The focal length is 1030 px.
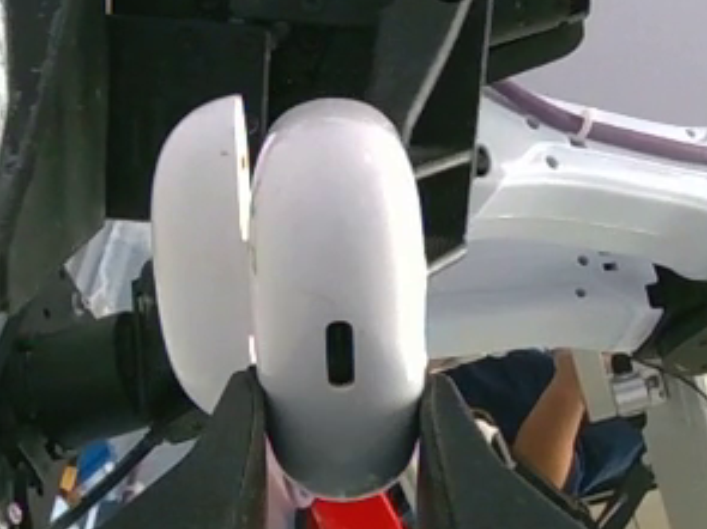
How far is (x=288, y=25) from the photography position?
0.801 feet

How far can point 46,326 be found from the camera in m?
0.578

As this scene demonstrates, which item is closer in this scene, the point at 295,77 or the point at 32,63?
the point at 32,63

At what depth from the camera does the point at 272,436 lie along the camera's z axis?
0.139m

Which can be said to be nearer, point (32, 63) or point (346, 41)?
point (32, 63)

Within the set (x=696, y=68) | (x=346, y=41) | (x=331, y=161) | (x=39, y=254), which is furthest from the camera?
(x=696, y=68)

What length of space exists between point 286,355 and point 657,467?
112.7cm

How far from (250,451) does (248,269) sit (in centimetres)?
3.9

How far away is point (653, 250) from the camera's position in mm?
463

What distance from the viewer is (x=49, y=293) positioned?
60.4 cm

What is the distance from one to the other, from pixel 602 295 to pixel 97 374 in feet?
0.832

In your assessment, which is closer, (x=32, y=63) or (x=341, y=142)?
(x=341, y=142)

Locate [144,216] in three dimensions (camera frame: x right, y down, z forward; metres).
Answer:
(-0.052, -0.012, 0.256)

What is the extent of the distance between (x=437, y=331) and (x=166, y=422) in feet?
0.462

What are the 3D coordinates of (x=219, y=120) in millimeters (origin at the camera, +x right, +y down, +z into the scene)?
(-20, -21, 152)

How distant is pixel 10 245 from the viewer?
0.183 m

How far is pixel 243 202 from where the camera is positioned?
0.146 metres

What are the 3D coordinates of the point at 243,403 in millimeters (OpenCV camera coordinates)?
(-14, 17, 128)

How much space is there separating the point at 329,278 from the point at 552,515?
4.5 cm

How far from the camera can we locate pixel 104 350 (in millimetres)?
521

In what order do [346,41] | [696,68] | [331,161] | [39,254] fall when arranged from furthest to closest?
[696,68], [346,41], [39,254], [331,161]

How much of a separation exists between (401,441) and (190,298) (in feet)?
0.127

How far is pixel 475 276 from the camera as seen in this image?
1.636 ft
